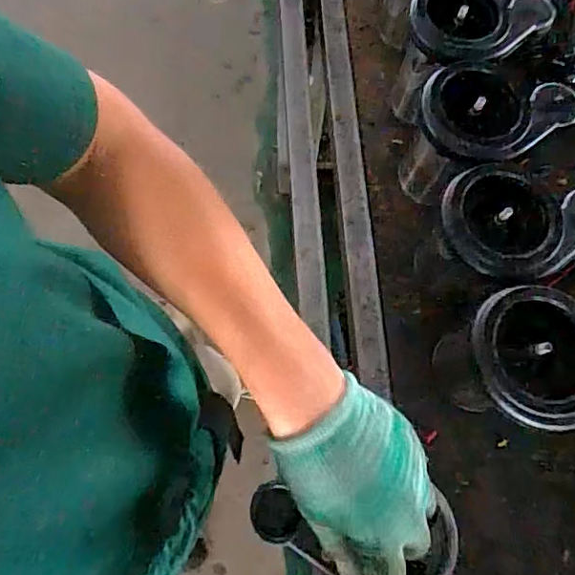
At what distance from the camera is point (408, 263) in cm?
67.7

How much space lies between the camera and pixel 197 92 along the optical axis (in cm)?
175.0

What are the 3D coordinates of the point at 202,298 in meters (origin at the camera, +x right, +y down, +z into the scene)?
(-0.056, 0.005, 0.359)

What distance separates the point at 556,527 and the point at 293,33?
766mm

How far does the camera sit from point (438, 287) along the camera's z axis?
0.664 meters

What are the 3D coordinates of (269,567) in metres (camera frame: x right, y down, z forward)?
(-0.039, 0.614, 1.308)

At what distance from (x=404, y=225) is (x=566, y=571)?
15.89 inches

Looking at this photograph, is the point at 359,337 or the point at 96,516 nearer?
the point at 96,516

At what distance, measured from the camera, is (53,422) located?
0.286 metres

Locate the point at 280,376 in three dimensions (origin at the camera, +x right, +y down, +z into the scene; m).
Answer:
(-0.005, 0.056, 0.360)

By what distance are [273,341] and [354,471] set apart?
94 mm

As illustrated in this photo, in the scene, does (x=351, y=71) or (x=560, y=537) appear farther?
(x=351, y=71)

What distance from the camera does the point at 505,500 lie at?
0.622 metres

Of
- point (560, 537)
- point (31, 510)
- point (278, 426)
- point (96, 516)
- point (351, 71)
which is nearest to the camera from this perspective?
point (31, 510)

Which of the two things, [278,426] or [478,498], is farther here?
[478,498]

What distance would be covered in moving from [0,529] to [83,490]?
0.054 m

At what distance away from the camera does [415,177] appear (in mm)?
699

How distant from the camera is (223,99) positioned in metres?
1.728

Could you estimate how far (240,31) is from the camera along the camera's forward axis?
5.555 feet

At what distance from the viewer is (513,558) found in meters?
0.619

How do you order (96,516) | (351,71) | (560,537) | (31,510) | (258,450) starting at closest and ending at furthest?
(31,510) < (96,516) < (560,537) < (351,71) < (258,450)

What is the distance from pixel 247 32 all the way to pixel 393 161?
3.951 feet

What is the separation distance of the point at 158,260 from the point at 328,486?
0.592 feet
